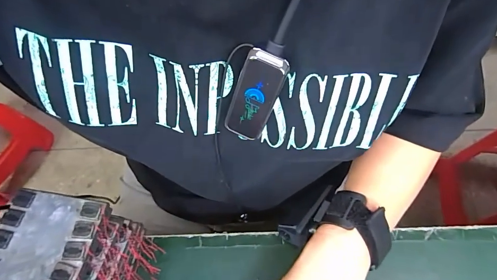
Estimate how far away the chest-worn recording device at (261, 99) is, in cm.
20.7
